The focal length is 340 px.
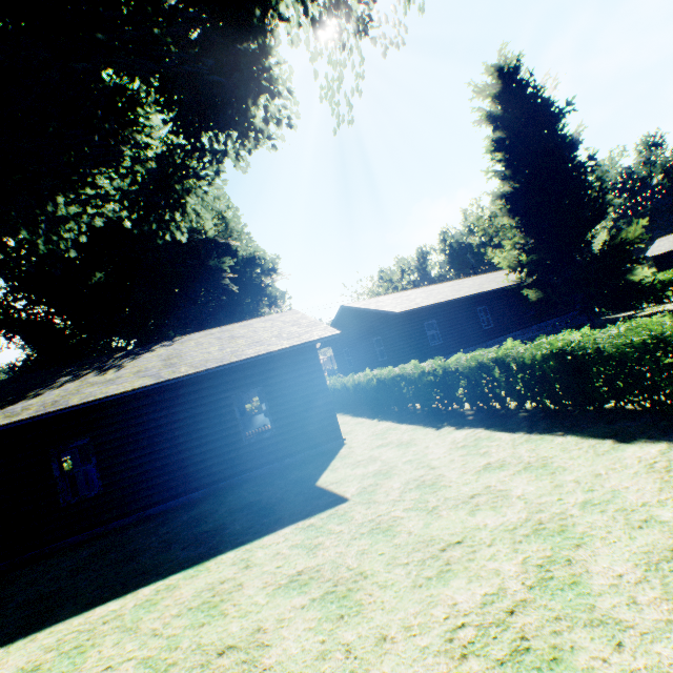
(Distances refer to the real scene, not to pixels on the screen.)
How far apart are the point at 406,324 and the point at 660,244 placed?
52258 mm

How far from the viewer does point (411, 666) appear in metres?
2.95

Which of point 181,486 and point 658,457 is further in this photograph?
point 181,486

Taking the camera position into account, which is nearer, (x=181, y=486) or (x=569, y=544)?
(x=569, y=544)

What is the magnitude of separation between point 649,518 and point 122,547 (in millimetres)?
9948

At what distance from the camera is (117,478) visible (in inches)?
381

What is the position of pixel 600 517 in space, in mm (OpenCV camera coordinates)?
(3230, 2215, 4109)

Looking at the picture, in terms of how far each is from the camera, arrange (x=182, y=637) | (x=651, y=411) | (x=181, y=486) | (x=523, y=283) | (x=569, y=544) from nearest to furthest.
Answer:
(x=569, y=544), (x=182, y=637), (x=651, y=411), (x=181, y=486), (x=523, y=283)

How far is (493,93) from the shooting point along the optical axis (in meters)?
24.3

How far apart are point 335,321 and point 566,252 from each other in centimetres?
1665

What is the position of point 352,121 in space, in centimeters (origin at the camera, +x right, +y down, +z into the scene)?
(51, -674, 1055)

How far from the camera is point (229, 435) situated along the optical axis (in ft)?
34.7

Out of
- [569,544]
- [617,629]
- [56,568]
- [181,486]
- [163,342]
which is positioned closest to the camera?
[617,629]

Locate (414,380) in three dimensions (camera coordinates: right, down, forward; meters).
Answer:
(2.87, 1.60, 12.33)

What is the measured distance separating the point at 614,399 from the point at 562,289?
18.0 m

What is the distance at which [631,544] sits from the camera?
3568 mm

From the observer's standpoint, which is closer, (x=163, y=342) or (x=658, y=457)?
(x=658, y=457)

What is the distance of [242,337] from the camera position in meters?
12.8

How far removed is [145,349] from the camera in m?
14.0

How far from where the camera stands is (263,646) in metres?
3.67

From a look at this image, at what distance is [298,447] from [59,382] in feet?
27.2

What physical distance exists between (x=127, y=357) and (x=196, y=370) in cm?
568

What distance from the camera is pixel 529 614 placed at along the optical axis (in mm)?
3105
